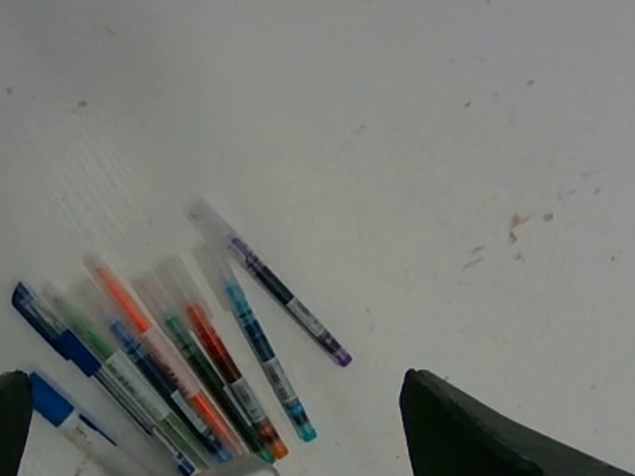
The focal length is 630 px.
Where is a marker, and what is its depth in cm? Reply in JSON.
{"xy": [206, 217], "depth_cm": 39.0}
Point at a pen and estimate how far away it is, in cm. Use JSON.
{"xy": [174, 274], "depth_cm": 38.1}
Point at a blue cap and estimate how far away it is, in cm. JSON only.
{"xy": [52, 406], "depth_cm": 35.3}
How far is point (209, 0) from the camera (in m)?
0.398
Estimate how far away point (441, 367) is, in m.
0.441
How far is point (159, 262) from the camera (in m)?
0.378
